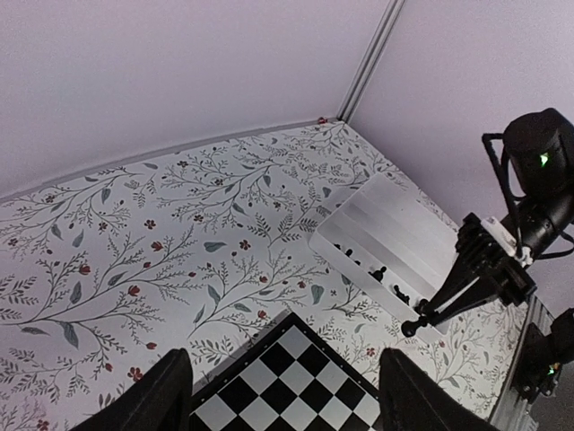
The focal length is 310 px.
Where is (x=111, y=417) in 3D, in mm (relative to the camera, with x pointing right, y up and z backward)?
(-40, -48, -52)

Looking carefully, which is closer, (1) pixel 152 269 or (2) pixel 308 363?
(2) pixel 308 363

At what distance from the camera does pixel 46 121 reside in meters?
0.344

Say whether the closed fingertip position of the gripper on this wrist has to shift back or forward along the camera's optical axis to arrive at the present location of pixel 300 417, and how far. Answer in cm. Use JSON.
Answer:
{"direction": "forward", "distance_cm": 18.9}

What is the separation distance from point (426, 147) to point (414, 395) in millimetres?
769

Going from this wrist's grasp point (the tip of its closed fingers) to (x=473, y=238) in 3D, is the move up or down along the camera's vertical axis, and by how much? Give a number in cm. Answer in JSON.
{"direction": "up", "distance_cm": 3.2}

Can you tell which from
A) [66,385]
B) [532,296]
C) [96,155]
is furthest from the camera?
[532,296]

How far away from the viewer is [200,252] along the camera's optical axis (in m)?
0.409

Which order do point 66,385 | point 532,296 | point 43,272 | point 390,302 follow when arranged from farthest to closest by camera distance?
point 532,296 > point 390,302 > point 43,272 > point 66,385

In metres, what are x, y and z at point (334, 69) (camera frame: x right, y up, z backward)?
(0.124, 0.353, -0.702)

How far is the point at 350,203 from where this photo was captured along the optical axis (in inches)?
22.67

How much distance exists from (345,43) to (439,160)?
372 mm

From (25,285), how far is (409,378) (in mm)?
421

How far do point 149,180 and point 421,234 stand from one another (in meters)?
0.524

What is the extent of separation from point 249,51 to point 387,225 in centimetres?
42.1

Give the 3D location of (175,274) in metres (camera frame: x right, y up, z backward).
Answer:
(-0.141, -0.082, -0.374)

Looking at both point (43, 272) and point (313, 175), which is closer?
point (43, 272)

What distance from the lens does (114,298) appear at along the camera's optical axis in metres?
0.322

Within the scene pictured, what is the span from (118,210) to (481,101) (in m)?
0.762

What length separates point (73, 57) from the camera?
1.022 feet

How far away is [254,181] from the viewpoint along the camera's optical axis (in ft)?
1.771

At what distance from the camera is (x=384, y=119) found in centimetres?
79.0

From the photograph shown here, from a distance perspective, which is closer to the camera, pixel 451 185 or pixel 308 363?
pixel 308 363

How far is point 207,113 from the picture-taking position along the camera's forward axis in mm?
561

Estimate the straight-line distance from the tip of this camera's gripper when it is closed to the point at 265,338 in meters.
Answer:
0.264

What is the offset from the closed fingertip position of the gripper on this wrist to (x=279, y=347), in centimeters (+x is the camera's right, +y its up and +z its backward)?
(-0.6, -10.7, -24.2)

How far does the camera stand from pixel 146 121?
1.576 ft
